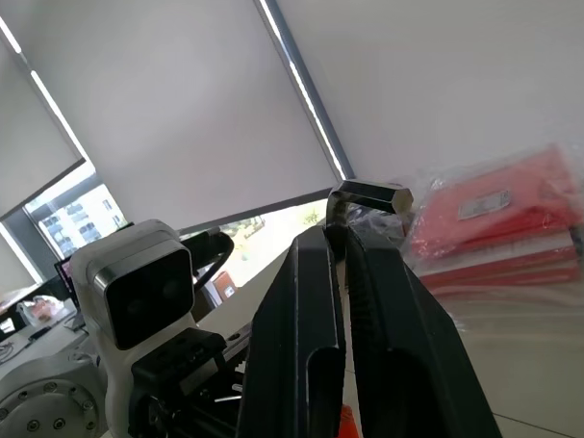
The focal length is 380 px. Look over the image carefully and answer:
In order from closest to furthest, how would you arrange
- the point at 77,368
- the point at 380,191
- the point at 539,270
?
1. the point at 380,191
2. the point at 77,368
3. the point at 539,270

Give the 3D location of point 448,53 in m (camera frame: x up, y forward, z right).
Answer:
(0.270, 0.622, 0.256)

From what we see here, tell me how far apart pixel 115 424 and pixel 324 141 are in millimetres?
757

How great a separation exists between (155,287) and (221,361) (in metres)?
0.049

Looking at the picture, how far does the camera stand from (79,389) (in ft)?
0.701

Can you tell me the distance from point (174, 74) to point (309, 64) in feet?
1.353

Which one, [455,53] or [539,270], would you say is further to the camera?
[455,53]

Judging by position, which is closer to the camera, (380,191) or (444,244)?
(380,191)

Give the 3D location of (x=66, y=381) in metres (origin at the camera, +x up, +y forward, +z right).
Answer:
(-0.093, 0.211, -0.128)

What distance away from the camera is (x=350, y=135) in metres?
0.842

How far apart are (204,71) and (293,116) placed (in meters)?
0.271

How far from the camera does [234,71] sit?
2.982ft

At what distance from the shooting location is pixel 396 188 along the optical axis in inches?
3.55

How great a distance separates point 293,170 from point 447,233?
1.776ft

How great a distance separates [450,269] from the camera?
0.430 meters

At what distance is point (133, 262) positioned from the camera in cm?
16.4

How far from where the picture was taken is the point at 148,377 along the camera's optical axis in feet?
0.546

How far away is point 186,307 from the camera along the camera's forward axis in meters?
0.192

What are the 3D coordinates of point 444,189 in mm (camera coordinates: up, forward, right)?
(47, 597, 237)

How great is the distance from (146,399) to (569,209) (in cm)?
45.0

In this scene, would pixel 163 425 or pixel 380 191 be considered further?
pixel 163 425

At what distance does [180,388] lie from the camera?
166 millimetres

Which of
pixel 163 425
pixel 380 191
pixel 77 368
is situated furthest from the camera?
pixel 77 368
